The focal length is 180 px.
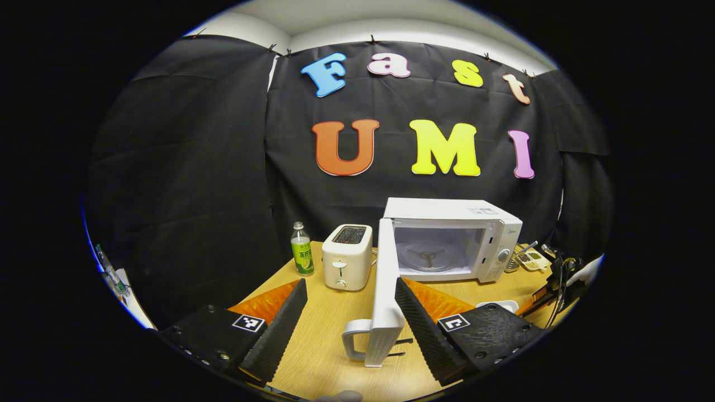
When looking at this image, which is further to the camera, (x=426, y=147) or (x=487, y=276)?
(x=426, y=147)

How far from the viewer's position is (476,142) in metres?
0.67

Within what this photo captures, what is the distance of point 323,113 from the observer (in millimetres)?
734

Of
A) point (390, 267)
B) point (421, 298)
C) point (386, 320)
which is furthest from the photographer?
point (390, 267)

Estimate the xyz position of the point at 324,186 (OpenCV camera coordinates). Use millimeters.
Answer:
(-149, -88, 785)

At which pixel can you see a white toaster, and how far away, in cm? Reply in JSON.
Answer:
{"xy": [347, 255], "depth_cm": 41.8}

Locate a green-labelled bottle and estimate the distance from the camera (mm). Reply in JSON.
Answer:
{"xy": [302, 255], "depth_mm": 489}

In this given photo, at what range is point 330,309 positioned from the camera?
37.8cm

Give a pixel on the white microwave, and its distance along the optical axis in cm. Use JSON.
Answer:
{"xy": [452, 240], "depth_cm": 60.1}

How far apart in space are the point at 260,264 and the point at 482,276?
947mm

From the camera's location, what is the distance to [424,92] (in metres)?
0.66

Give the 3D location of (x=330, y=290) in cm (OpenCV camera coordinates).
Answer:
(-7.9, 28.7, 45.7)

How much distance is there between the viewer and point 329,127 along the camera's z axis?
2.427 feet

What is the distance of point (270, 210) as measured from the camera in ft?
2.59

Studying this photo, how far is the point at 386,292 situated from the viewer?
171mm

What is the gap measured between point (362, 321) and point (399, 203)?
45.5cm

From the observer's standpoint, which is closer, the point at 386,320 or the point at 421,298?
the point at 421,298

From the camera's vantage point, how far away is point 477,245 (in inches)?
16.68

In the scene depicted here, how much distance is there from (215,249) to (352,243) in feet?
2.03

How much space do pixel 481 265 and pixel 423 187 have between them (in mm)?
455
